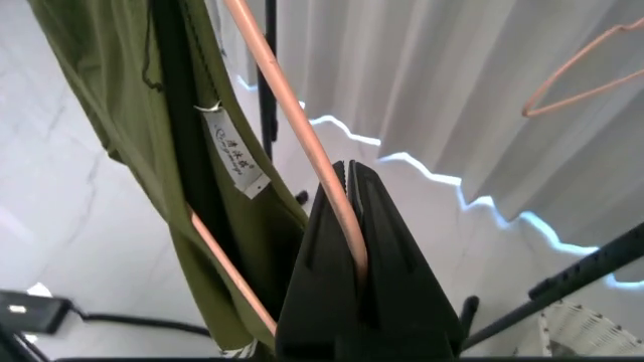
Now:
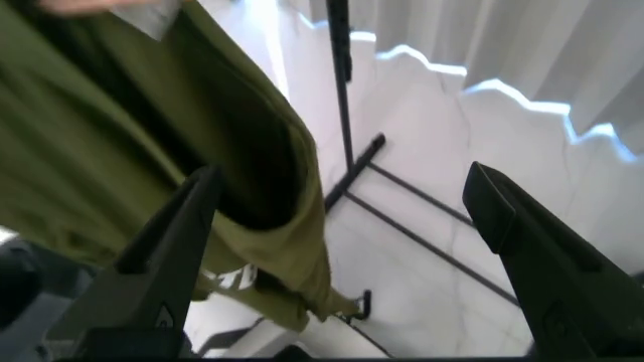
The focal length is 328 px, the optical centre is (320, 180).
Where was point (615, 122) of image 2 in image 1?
[493, 195]
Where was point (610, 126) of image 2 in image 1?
[490, 198]
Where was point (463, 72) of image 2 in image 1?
[378, 143]
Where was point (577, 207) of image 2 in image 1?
[466, 265]
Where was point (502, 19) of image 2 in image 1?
[407, 104]
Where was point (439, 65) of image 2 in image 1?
[358, 136]
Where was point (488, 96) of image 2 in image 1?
[398, 165]
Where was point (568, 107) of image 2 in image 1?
[459, 179]
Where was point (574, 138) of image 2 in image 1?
[464, 205]
